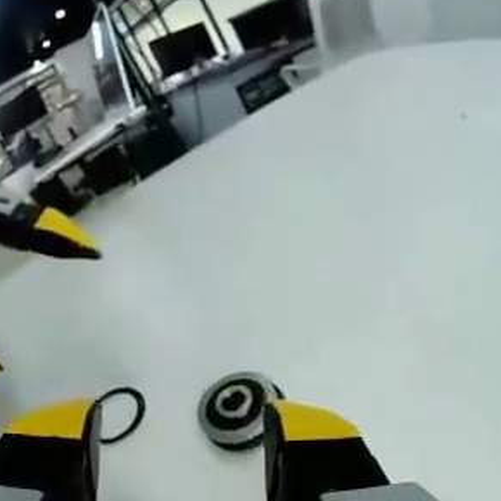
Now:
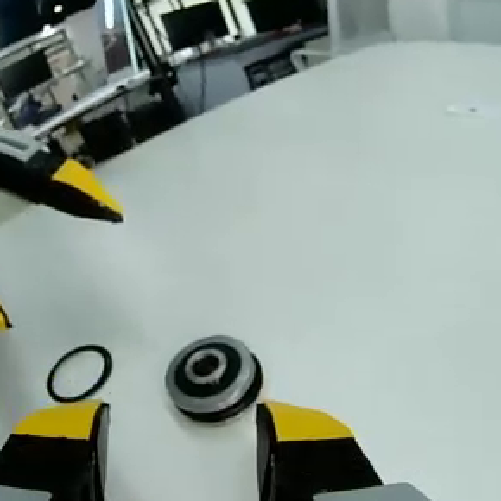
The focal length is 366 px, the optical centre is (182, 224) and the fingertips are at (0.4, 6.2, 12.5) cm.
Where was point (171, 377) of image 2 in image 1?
[203, 412]
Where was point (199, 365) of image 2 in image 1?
[228, 401]
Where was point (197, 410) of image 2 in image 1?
[229, 441]
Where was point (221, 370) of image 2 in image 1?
[248, 404]
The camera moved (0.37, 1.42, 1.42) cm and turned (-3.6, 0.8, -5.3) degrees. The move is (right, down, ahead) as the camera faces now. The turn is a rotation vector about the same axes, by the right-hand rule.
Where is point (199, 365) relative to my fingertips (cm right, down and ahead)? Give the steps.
In image 1: (228, 401)
Lens distortion: too large to triangulate
Depth ≈ 15.7 cm
Right of the camera ≈ 0.8 cm
Down from the camera ≈ 6.4 cm
From the fingertips = (right, down, depth) − fingertips = (0.8, 6.4, 15.7) − (0.4, 6.2, 12.5) = (0.4, 0.2, 3.2) cm
Between the fingers? no
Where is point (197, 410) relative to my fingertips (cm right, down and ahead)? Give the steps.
In image 1: (229, 441)
Lens distortion: too large to triangulate
Depth ≈ 14.0 cm
Right of the camera ≈ 0.7 cm
Down from the camera ≈ 7.8 cm
From the fingertips = (right, down, depth) − fingertips = (0.7, 7.8, 14.0) − (0.4, 6.2, 12.5) = (0.3, 1.6, 1.5) cm
Between the fingers? maybe
